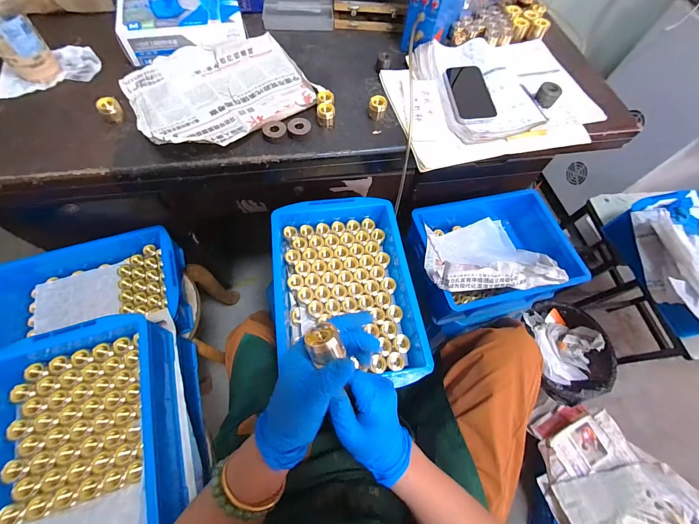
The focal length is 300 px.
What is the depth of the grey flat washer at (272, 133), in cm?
50.9
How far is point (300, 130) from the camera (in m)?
0.51
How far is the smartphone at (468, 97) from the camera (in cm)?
56.9
